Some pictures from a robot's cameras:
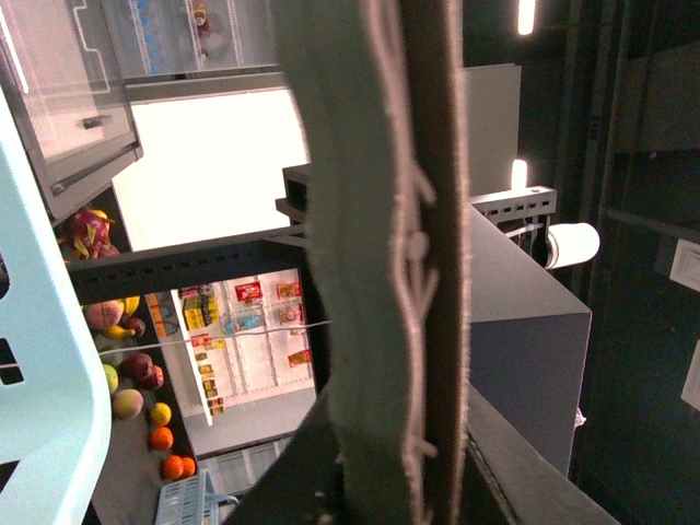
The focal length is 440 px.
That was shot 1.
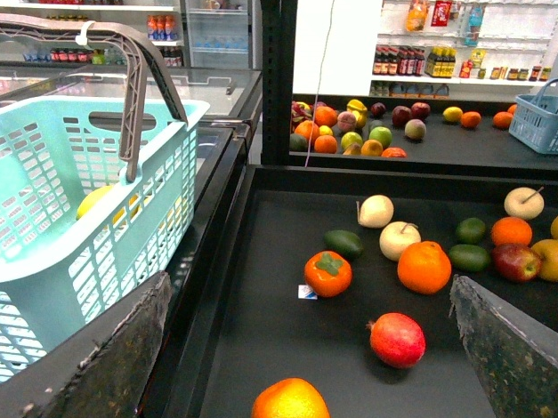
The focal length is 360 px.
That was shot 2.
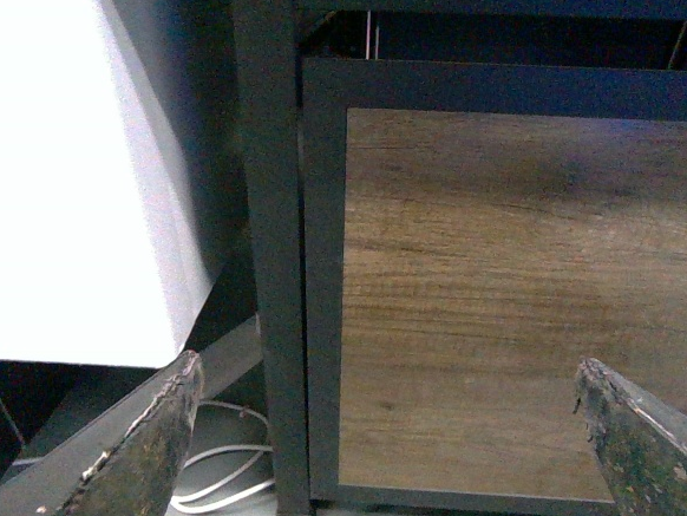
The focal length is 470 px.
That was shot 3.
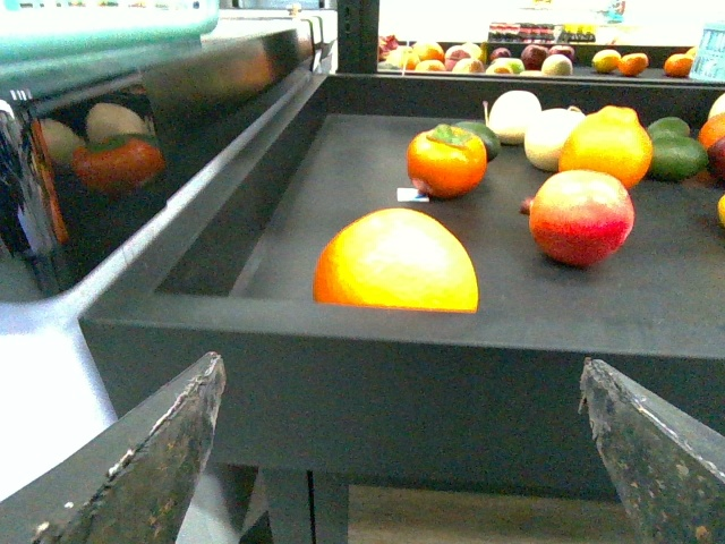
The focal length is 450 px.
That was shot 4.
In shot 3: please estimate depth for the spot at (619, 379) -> The depth of the spot at (619, 379) is 0.087 m.
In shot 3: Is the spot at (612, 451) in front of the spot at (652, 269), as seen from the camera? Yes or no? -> yes
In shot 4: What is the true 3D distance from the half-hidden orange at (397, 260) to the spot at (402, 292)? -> In the real scene, the half-hidden orange at (397, 260) and the spot at (402, 292) are separated by 0.018 m, point to point.
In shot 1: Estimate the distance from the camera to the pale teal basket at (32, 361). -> The depth of the pale teal basket at (32, 361) is 0.204 m.
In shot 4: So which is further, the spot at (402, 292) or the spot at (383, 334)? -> Given the spot at (402, 292) and the spot at (383, 334), the farther one from the lens is the spot at (402, 292).
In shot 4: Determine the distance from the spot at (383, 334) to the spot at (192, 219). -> Measured in 3D, the distance from the spot at (383, 334) to the spot at (192, 219) is 0.156 m.
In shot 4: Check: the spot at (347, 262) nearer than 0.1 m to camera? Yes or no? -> no
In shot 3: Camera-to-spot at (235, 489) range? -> The depth of the spot at (235, 489) is 0.639 m.
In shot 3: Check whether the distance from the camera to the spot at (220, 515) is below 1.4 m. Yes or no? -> yes
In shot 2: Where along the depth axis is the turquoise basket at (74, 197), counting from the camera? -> The distance from the camera to the turquoise basket at (74, 197) is 0.575 m.
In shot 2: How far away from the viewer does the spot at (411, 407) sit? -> The spot at (411, 407) sits 0.481 m from the camera.
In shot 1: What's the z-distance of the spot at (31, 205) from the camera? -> The range from the camera to the spot at (31, 205) is 0.194 m.
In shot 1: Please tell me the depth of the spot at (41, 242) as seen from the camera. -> The z-distance from the camera to the spot at (41, 242) is 0.196 m.
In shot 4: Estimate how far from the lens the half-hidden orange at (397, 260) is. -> Looking through the camera, the half-hidden orange at (397, 260) is about 0.229 m away.
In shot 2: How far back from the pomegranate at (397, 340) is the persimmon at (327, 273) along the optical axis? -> Measured from the camera, the persimmon at (327, 273) sits behind the pomegranate at (397, 340) by 0.125 m.
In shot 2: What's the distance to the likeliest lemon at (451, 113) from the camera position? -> The z-distance from the camera to the likeliest lemon at (451, 113) is 1.634 m.
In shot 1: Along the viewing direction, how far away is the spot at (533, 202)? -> The photo places the spot at (533, 202) at a depth of 0.780 m.
